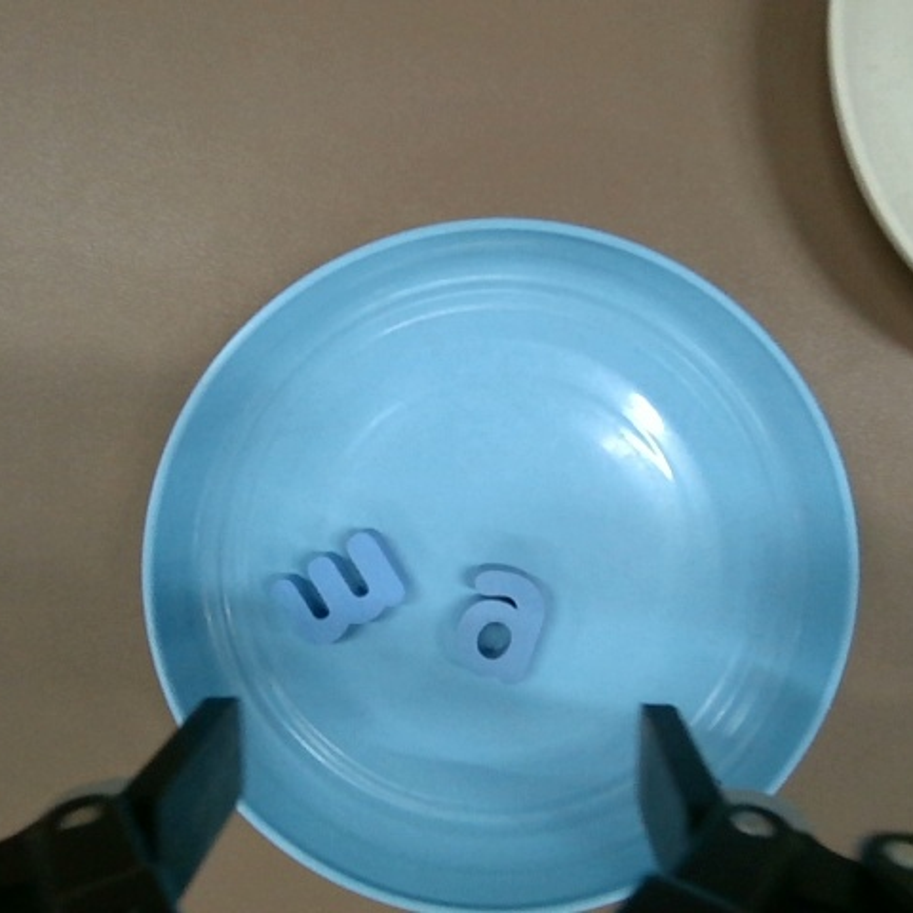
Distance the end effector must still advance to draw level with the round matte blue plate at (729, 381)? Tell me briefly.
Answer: Around 49 mm to go.
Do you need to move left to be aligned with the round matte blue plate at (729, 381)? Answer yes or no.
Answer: no
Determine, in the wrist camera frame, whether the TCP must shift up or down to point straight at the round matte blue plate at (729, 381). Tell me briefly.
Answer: Direction: up.
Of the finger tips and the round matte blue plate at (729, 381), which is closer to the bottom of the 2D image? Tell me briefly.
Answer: The finger tips are nearer the bottom of the 2D image than the round matte blue plate at (729, 381).
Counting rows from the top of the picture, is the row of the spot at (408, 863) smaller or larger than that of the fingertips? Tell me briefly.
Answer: The row number is larger for the spot at (408, 863).
